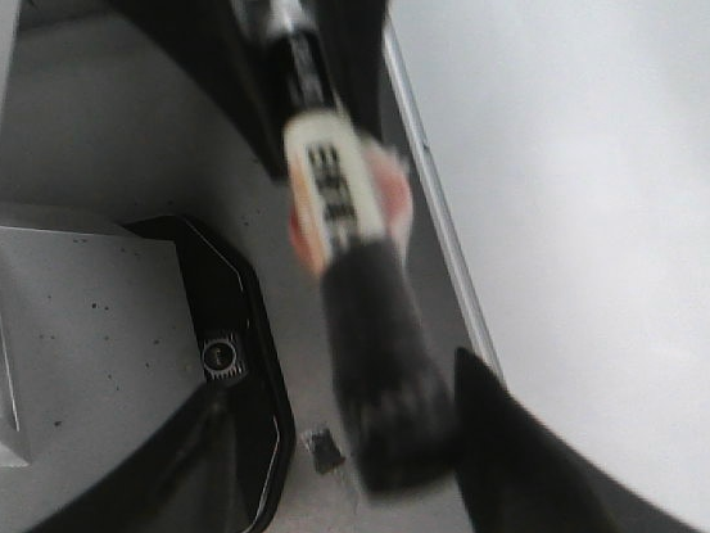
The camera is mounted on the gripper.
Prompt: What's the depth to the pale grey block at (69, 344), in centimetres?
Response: 63.0

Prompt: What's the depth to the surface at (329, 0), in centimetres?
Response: 11.1

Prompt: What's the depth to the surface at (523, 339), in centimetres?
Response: 40.9

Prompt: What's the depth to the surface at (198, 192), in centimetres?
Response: 115.4

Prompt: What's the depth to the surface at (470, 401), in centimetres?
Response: 10.3

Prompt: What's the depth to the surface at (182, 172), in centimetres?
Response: 116.0

